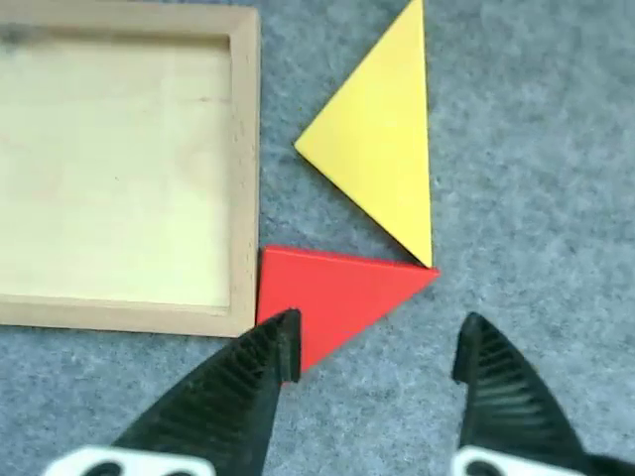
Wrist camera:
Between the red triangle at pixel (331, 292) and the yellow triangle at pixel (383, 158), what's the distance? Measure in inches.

That's roughly 2.2 inches.

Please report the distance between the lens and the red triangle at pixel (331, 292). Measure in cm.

Roughly 17.6 centimeters from the viewpoint.

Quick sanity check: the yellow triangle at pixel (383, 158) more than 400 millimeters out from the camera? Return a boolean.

false

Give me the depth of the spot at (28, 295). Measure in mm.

The spot at (28, 295) sits about 187 millimeters away.

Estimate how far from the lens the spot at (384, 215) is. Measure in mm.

About 171 millimeters.

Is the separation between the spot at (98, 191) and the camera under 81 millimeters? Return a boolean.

false

